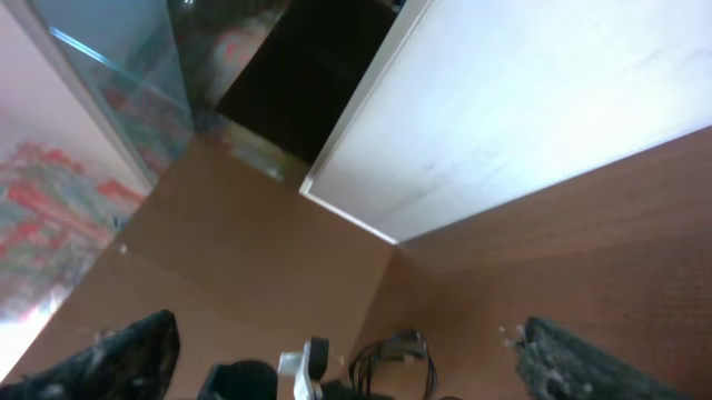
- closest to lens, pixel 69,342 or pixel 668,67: pixel 668,67
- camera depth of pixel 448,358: 0.659 meters
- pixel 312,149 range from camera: 1.186 meters
